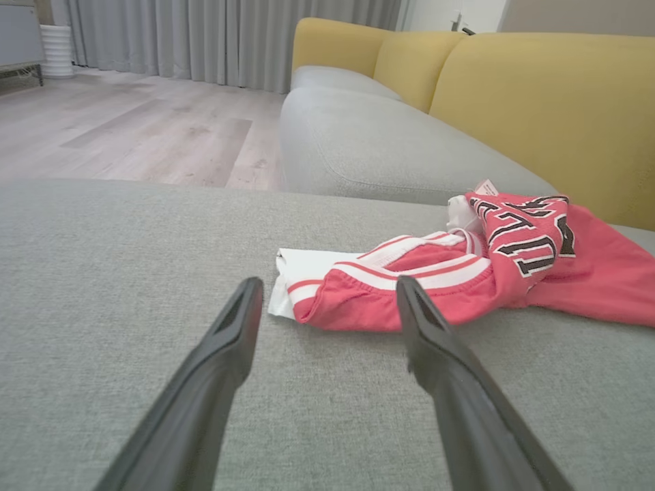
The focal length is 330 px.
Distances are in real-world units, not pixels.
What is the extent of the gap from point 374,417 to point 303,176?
64.6 centimetres

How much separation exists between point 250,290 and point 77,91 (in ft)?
9.61

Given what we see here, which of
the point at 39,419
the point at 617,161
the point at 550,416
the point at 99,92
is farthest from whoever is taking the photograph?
the point at 99,92

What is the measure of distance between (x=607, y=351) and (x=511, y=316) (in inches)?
2.67

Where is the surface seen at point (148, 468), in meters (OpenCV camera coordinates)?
(-0.030, 0.037, 0.052)

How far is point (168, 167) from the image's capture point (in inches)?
53.44

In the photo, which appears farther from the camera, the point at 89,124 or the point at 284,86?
the point at 284,86

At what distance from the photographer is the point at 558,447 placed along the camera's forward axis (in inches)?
6.41

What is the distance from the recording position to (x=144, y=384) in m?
0.16

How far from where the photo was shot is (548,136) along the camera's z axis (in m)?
0.85

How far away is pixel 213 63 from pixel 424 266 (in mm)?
3697

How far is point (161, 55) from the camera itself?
10.383 ft

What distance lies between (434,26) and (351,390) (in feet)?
9.23

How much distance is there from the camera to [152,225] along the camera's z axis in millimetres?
288

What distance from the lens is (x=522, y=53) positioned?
99.9 centimetres

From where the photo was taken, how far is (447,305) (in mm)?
198

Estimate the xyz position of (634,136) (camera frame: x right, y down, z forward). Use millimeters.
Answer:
(599, -214, 632)

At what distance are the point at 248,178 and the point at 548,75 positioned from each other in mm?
1057

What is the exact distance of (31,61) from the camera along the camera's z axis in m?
2.10

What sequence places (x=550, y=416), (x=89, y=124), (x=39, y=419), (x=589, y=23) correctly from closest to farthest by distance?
(x=39, y=419) → (x=550, y=416) → (x=589, y=23) → (x=89, y=124)

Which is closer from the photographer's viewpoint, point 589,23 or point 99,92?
point 589,23

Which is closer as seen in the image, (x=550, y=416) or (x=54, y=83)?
(x=550, y=416)

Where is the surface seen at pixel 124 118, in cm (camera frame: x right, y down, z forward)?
(-113.3, -71.2, 185.7)
